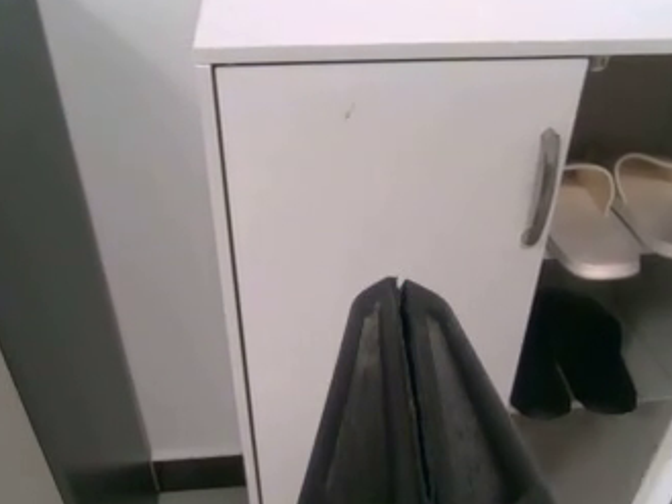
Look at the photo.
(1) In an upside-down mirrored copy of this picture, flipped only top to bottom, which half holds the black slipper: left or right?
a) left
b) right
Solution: b
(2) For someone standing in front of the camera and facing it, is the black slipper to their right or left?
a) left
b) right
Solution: a
